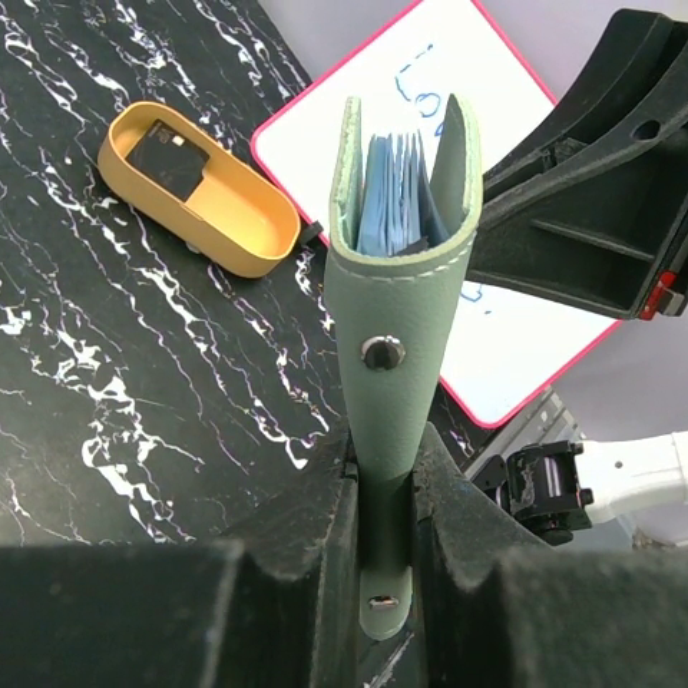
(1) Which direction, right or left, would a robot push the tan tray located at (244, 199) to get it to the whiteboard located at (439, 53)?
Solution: right
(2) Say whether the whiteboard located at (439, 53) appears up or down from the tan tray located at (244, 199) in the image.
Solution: up
